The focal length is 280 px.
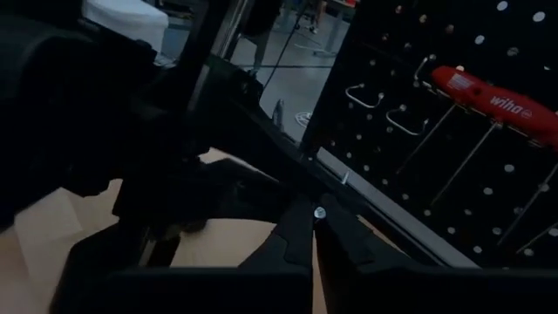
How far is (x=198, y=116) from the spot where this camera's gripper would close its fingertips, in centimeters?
5.5

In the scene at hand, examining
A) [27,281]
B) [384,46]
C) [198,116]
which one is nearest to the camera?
[198,116]

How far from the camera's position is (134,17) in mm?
1580

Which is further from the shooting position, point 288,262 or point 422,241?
point 422,241

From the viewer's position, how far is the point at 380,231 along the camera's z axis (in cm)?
38.2

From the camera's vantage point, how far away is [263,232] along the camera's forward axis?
32.3 cm

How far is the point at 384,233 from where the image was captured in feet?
1.242

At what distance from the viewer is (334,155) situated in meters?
0.427

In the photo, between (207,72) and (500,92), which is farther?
(500,92)

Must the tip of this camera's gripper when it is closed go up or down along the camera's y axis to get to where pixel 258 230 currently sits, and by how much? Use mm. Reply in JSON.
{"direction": "down", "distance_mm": 64}

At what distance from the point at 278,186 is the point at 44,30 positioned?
3.63 inches

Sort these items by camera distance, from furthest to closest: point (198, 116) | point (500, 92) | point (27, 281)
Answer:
point (500, 92), point (27, 281), point (198, 116)

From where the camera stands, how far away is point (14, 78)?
7.9 centimetres

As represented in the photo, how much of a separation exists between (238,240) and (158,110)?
8.84 inches

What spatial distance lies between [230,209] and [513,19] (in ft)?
1.044

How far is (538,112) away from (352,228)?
0.865 ft

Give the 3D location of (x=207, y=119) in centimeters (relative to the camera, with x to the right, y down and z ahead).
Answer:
(-2.9, -1.5, 11.1)

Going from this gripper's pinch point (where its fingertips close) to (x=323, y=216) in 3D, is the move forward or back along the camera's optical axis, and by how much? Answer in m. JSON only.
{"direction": "back", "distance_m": 0.022}

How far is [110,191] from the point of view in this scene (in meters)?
0.303

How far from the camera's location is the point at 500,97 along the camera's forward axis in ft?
0.822

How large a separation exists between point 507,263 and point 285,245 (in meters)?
0.351

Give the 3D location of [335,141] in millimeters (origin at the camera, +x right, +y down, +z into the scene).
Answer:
(81, -25, 421)

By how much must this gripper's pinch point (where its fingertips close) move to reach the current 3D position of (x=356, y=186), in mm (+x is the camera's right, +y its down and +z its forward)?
(99, 22, 304)

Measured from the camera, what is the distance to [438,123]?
1.050 ft

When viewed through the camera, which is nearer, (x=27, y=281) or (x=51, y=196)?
(x=27, y=281)

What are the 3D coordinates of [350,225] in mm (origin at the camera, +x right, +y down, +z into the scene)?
(20, 19, 79)

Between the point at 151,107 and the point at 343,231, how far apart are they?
0.081 meters
